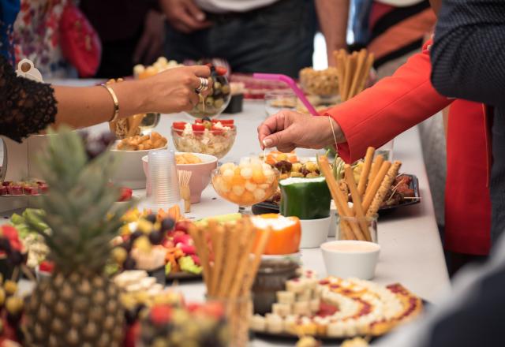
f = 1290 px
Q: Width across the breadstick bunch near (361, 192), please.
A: 0.11m
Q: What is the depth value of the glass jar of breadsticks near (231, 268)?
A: 1.62m
